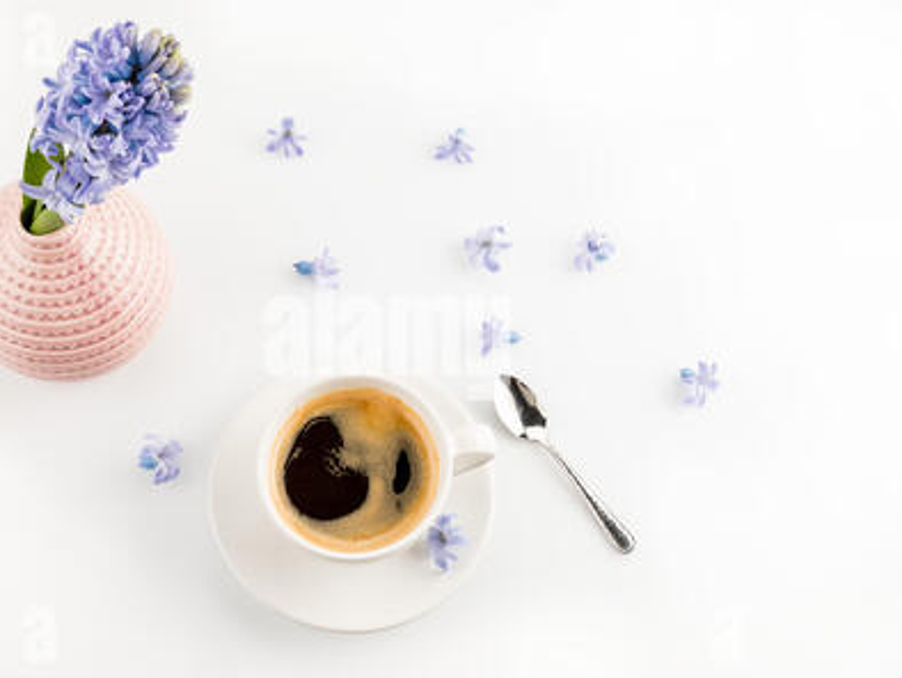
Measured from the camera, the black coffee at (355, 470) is 77.1 cm away.
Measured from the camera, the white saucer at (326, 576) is 77.8 cm away.
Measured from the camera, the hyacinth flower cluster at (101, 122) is 61.8 cm away.
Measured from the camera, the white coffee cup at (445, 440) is 74.0 cm away.
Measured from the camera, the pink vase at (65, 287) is 74.1 cm away.
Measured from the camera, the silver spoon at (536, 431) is 82.1 cm away.
